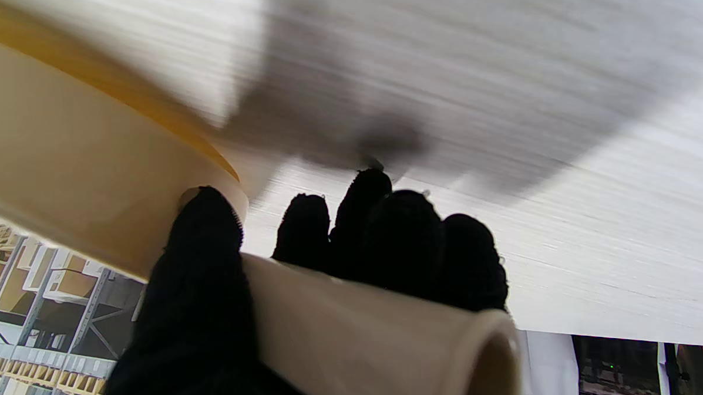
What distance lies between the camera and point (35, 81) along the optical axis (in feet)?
0.24

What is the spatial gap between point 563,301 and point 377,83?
0.31m

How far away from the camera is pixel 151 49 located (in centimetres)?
8.8

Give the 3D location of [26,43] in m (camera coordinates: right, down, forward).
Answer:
(-0.098, -0.047, 0.093)

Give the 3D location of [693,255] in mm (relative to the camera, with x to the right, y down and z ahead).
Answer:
(148, 25, 140)

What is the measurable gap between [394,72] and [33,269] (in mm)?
890

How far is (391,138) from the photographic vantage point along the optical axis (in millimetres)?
105

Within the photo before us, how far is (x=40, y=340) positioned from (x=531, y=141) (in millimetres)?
907

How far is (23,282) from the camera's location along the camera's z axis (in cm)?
62.7

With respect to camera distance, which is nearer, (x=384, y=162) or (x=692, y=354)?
(x=384, y=162)

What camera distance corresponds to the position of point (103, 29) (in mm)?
85

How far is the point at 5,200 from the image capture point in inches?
2.90

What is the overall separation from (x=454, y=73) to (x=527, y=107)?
21 millimetres

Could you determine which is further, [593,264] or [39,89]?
[593,264]

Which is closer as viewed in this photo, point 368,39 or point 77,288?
point 368,39

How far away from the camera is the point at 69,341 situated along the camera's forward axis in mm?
626

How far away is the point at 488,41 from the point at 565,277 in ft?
0.69

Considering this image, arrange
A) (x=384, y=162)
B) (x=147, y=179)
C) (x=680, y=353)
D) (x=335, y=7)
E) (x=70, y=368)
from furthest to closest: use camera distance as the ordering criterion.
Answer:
(x=680, y=353), (x=70, y=368), (x=384, y=162), (x=147, y=179), (x=335, y=7)

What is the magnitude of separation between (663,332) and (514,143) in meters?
0.40

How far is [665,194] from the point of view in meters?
0.10

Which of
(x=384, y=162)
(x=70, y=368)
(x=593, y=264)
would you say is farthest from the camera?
(x=70, y=368)

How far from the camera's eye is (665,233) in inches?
5.00

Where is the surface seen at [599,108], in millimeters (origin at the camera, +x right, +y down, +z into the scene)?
(57, -21, 76)
